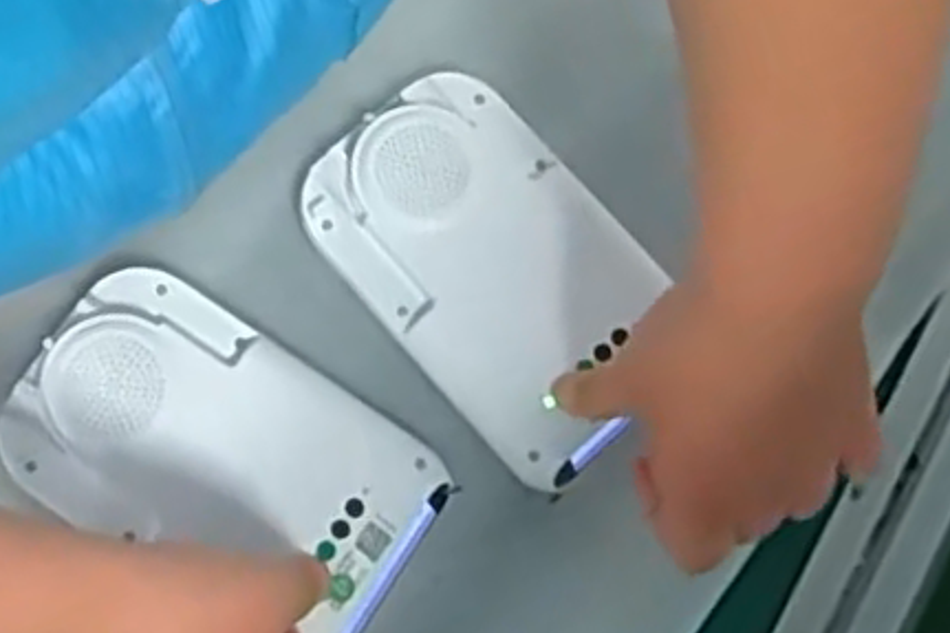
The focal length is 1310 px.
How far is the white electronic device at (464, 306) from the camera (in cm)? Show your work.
Opposite edges: (354, 127), (624, 428)
Real size ≈ 15.3 cm
Apparent size = √((624 − 354)² + (428 − 127)²) = 404 px
Depth = focal length × real size / apparent size = 1310 × 15.3 / 404 = 49.6 cm
